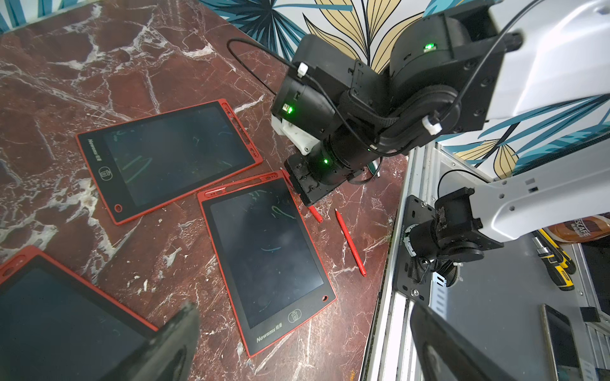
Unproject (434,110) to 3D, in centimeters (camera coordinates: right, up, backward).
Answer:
(9.0, 5.1, -14.7)

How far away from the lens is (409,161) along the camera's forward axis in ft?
1.73

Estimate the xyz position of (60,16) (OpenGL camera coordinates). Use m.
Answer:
(-0.421, 0.281, -0.369)

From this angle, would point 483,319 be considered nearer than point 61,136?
No

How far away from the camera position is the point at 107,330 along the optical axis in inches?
9.22

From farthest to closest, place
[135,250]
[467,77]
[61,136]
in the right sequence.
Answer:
[61,136] → [135,250] → [467,77]

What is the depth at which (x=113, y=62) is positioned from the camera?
14.42 inches

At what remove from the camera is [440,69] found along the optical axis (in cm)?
13.9

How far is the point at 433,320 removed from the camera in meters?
0.08

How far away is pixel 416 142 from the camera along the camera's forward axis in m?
0.17

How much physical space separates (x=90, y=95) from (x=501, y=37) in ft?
1.64

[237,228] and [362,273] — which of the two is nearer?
[237,228]

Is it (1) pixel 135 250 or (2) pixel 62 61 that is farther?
(2) pixel 62 61

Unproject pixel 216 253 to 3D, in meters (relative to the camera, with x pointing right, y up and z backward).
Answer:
(-0.124, -0.085, -0.302)

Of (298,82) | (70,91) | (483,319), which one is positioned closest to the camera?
(298,82)

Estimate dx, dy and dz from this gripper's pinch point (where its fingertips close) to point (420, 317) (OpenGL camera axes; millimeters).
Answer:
(47, 2, 9)

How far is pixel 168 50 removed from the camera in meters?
0.42

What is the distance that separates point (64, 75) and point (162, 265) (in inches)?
12.72

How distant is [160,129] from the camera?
1.137 ft

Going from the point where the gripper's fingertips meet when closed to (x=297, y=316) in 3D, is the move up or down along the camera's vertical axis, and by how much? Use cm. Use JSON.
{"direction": "down", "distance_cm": 12.0}

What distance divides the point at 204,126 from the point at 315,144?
216 mm

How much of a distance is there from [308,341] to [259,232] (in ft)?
0.52

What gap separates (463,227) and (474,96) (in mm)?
222

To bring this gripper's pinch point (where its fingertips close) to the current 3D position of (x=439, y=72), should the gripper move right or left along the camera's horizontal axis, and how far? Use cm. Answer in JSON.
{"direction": "right", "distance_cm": 8.9}

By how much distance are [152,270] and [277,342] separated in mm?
185

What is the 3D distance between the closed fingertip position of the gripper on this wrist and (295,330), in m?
0.24

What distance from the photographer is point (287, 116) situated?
197mm
